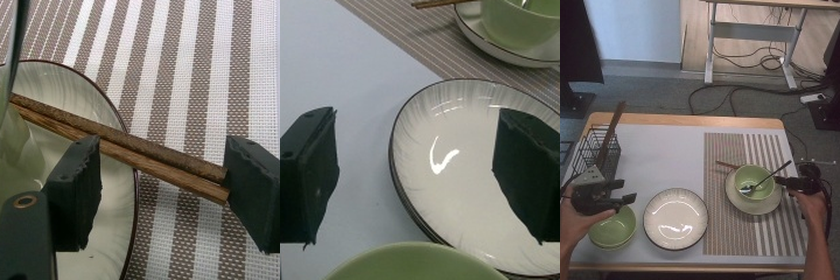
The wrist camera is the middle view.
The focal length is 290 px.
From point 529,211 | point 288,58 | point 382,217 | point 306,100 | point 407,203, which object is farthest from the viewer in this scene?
point 288,58

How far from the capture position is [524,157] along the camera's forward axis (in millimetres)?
92

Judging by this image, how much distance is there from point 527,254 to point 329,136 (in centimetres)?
18.7

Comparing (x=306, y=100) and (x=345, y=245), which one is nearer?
(x=345, y=245)

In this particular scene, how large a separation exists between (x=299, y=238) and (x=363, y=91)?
243 millimetres

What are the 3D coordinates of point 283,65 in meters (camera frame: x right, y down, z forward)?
(-0.147, -0.080, 0.303)

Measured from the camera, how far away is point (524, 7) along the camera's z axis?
1.383ft

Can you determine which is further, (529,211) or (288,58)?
(288,58)

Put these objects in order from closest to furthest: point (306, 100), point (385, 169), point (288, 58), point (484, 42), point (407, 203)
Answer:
point (407, 203), point (385, 169), point (306, 100), point (288, 58), point (484, 42)

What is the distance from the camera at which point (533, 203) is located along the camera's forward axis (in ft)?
0.291

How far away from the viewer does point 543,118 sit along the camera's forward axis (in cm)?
29.4

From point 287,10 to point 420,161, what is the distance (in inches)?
10.90

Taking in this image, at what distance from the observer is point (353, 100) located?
295 millimetres

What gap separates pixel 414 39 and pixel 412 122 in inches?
6.62

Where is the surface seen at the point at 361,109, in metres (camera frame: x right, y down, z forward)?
(-0.059, -0.031, 0.292)

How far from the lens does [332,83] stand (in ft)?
0.996

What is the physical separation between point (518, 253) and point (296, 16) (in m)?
0.359

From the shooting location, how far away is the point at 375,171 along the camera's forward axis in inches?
9.94

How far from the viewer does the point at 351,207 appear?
0.750 feet

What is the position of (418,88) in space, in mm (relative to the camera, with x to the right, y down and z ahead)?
(-2, -57, 327)

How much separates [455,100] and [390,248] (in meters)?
0.180

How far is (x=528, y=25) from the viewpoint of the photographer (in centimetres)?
35.4

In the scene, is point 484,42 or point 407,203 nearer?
point 407,203
